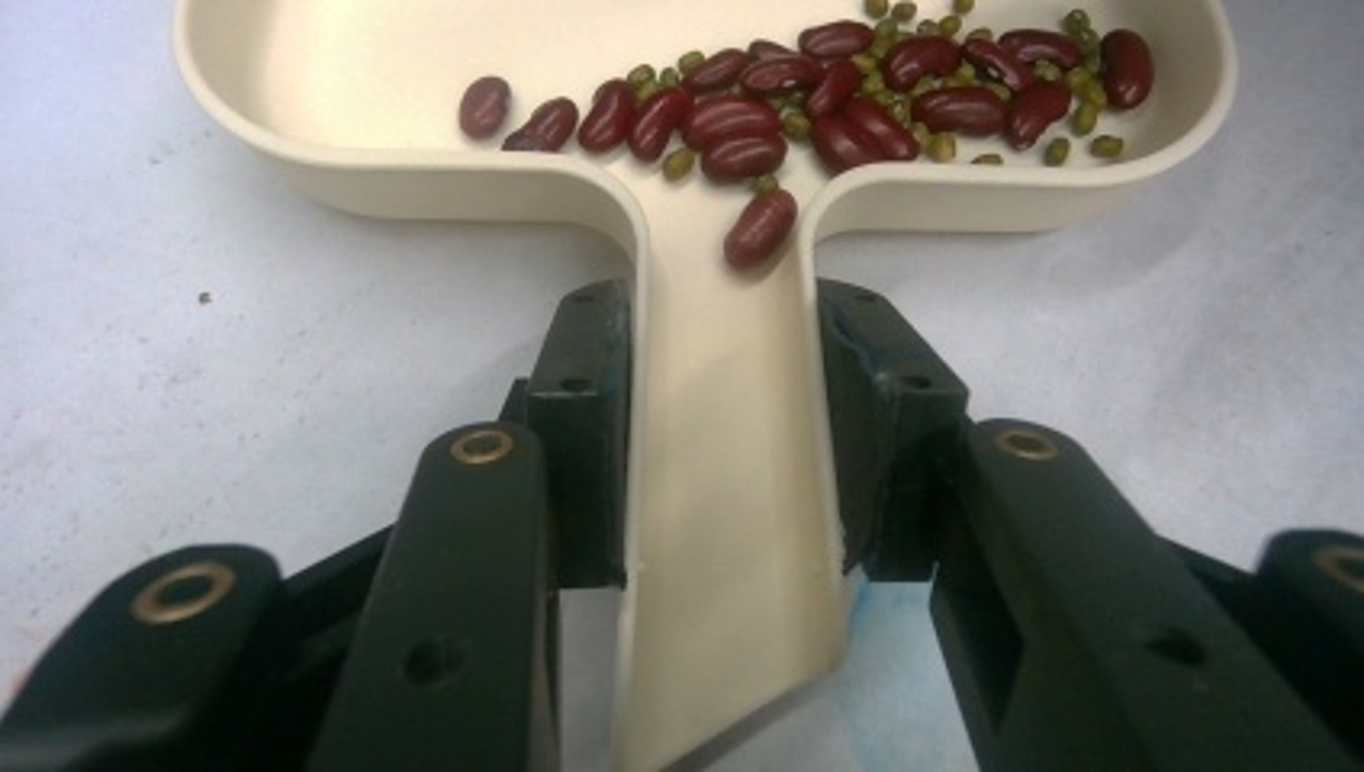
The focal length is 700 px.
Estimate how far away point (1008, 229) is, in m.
0.125
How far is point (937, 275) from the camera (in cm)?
12.6
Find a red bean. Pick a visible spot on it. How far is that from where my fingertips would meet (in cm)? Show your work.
Where the fingertips would meet: pixel (713, 356), depth ~ 10.8 cm
Red bean: pixel (764, 223), depth ~ 10.6 cm
Ahead = object depth - fingertip depth = 10.6 - 10.8 = -0.2 cm
Right of the fingertips ~ 0.8 cm
Down from the fingertips ~ -2.0 cm
Straight-line distance = sqrt(ahead**2 + right**2 + down**2) = sqrt((-0.2)**2 + 0.8**2 + (-2.0)**2) = 2.2 cm
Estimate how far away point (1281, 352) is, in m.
0.123
